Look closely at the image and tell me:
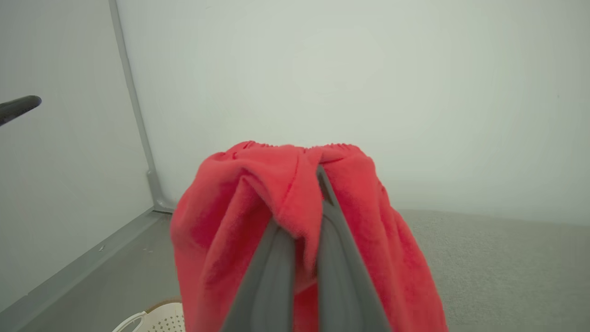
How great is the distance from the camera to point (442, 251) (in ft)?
1.230

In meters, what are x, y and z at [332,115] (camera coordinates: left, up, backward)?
(-0.124, 0.166, -0.756)

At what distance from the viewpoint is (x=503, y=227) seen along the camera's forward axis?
1.432ft

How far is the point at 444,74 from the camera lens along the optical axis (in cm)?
62.0

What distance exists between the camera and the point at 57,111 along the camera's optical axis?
68.3cm

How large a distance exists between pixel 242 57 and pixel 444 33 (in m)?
0.584

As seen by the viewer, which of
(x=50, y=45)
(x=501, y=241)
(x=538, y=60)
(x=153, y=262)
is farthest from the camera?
(x=153, y=262)

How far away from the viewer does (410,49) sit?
2.052 feet

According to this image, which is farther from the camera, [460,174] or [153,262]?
[153,262]

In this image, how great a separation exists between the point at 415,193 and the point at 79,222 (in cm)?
116.3

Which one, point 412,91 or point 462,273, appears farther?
point 412,91

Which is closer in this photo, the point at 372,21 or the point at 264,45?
the point at 372,21

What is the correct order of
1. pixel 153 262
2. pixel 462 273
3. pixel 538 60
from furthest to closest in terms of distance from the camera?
pixel 153 262 > pixel 538 60 > pixel 462 273

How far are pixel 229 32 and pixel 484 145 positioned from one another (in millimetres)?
854

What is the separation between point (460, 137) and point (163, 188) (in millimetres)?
1203

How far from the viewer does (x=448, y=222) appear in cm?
46.5

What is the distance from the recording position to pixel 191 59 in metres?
0.828

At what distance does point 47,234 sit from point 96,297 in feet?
0.822

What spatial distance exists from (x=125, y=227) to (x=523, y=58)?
55.88 inches

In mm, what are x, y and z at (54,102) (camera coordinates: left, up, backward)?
(741, 198, -676)

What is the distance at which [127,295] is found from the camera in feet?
2.296

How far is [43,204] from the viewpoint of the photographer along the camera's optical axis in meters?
0.646

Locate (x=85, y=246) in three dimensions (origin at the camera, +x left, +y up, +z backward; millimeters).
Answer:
(742, -284, -757)
